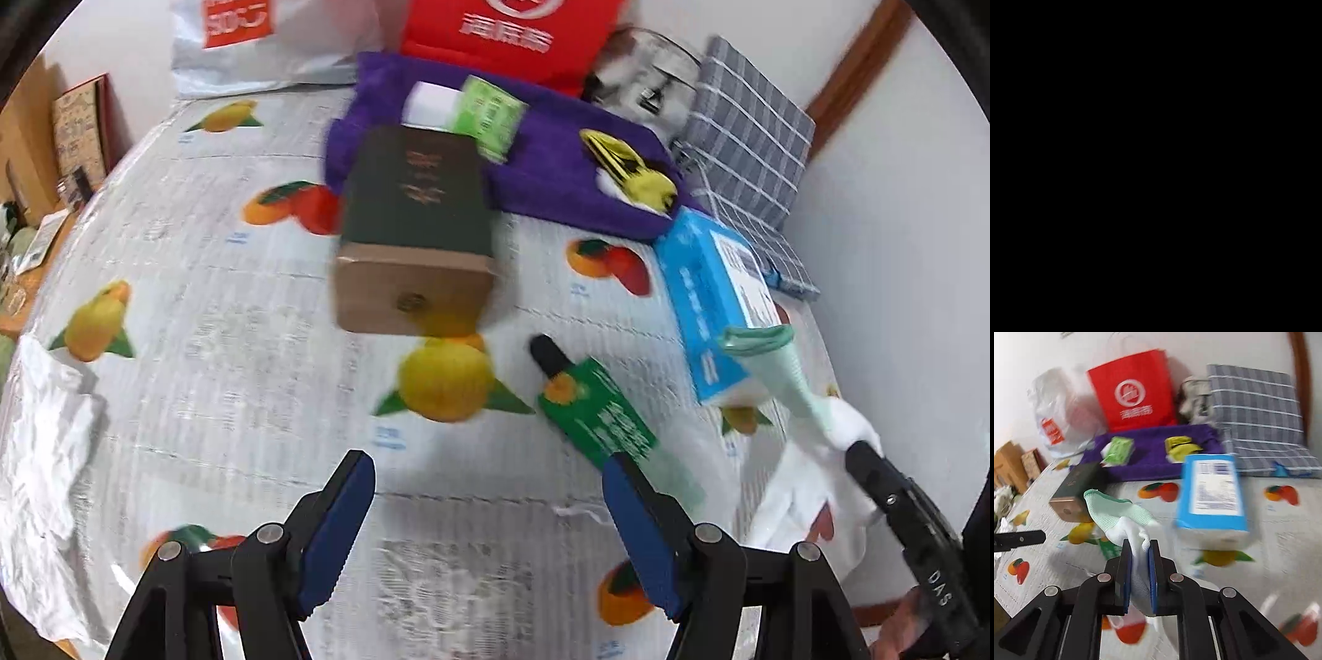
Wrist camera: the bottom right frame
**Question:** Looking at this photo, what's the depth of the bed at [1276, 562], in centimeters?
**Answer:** 18.4 cm.

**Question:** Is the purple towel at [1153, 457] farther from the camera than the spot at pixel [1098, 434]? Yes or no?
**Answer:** No

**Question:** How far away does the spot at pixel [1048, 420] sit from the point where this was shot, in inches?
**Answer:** Around 16.7 in.

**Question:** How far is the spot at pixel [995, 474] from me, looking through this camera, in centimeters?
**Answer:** Approximately 89.0 cm.

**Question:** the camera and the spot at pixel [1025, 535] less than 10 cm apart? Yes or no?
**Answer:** No

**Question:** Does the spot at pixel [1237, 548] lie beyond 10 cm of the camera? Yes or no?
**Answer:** Yes

